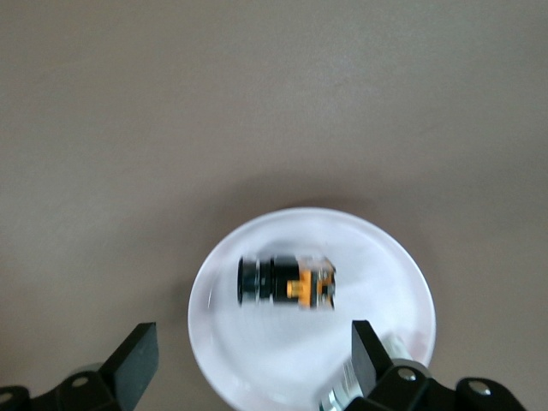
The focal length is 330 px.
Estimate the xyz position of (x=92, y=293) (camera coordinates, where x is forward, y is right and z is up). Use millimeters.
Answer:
(284, -159, -75)

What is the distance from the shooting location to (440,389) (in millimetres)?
103

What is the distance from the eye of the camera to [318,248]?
25.9cm

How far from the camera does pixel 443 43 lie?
0.740ft

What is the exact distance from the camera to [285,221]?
255 mm

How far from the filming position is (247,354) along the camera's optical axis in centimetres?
28.0

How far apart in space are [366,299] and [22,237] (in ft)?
0.956

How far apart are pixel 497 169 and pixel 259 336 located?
225 millimetres

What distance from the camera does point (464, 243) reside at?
0.824 ft

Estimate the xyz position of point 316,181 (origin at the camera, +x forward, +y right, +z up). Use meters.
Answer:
(0.251, 0.031, 0.019)

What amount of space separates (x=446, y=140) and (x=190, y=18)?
0.204m

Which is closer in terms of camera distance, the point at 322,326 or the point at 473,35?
the point at 473,35

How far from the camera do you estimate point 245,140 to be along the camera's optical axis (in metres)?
0.249

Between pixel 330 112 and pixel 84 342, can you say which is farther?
pixel 84 342

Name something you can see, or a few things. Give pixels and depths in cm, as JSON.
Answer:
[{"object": "plate", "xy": [256, 342], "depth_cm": 27.7}, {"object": "switch", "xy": [288, 281], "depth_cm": 22.7}]

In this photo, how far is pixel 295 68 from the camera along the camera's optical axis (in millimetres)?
236

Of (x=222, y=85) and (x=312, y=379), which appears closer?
(x=222, y=85)

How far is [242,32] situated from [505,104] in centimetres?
19.2
